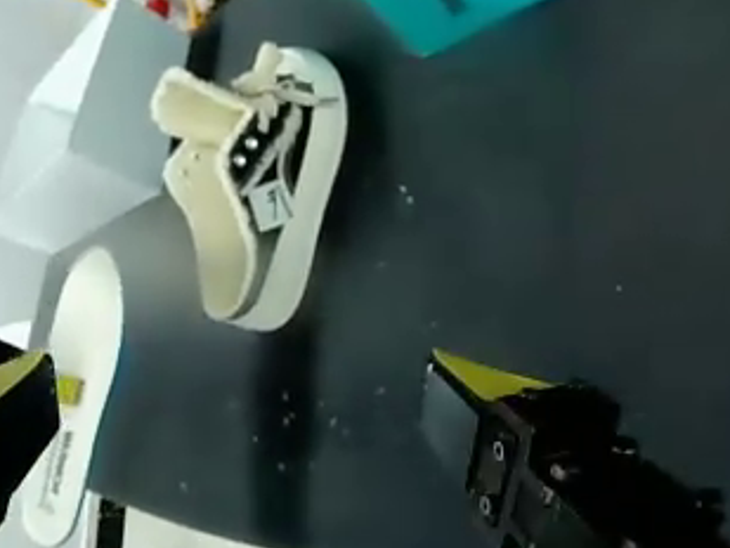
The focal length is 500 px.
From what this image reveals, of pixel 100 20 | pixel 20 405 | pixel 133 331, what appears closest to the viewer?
pixel 20 405

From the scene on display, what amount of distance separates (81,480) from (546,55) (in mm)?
441

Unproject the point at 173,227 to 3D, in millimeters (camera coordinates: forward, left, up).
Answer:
(548, 221, 51)

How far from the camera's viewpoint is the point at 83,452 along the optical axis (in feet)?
0.966

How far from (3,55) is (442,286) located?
2.000 meters

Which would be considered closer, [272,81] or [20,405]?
[20,405]

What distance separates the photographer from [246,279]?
1.212 ft

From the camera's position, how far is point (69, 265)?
2.358 ft

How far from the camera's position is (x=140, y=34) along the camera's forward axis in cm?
59.9

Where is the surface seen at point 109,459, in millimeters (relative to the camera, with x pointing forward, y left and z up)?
(498, 277, -228)

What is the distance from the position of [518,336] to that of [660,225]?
0.106 m

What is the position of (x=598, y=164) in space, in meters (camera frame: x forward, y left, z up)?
(0.283, -0.149, 0.060)

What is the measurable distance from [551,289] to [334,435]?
0.577ft

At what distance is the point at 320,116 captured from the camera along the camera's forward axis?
401mm

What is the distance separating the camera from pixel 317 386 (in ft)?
1.201

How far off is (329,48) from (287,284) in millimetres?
249

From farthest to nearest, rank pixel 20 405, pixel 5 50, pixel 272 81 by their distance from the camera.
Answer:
pixel 5 50 → pixel 272 81 → pixel 20 405

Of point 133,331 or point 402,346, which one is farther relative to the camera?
point 133,331

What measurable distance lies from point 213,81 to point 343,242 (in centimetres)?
35.1

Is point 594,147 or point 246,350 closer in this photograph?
point 594,147

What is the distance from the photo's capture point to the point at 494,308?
0.304 meters

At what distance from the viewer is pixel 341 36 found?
46.1 cm

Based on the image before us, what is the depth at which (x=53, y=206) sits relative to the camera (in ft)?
2.005
